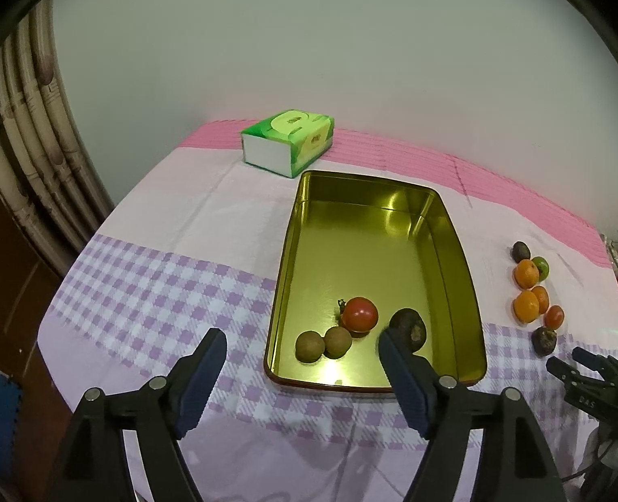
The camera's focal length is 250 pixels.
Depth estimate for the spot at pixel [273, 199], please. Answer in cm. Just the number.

32.9

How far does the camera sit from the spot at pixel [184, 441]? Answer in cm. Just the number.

14.4

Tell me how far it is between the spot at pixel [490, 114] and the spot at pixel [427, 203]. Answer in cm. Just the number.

32.5

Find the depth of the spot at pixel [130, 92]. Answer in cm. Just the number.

47.3

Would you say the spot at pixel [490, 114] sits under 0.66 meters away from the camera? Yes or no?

Yes.

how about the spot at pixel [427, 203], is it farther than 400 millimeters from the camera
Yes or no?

No.

